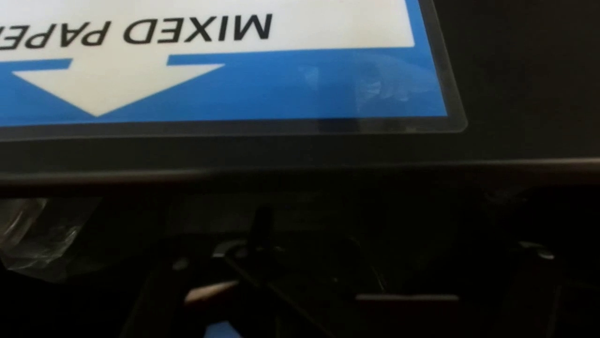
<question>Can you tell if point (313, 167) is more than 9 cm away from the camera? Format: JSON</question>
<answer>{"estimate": true}</answer>
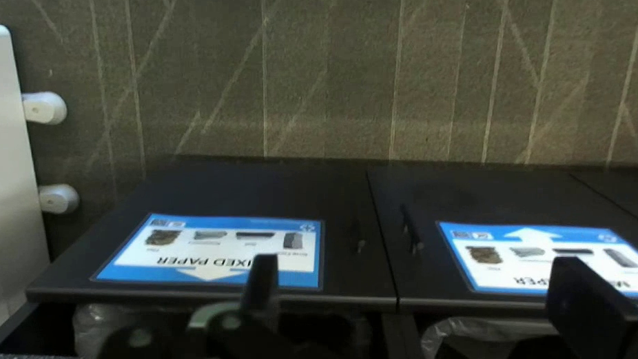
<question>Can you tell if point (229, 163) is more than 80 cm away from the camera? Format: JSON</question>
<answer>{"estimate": true}</answer>
